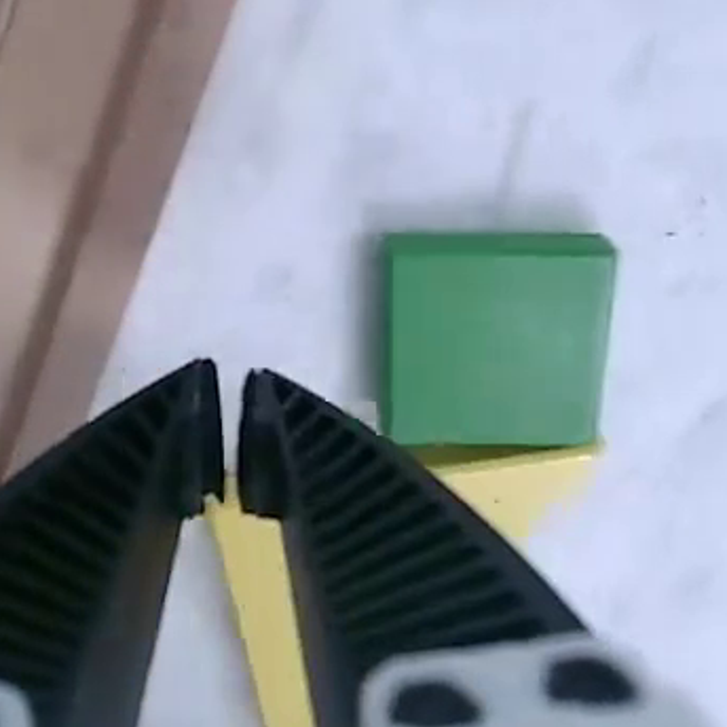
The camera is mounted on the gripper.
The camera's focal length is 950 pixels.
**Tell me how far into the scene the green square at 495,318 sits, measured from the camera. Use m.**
0.153 meters

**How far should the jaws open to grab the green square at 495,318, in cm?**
3.5 centimeters

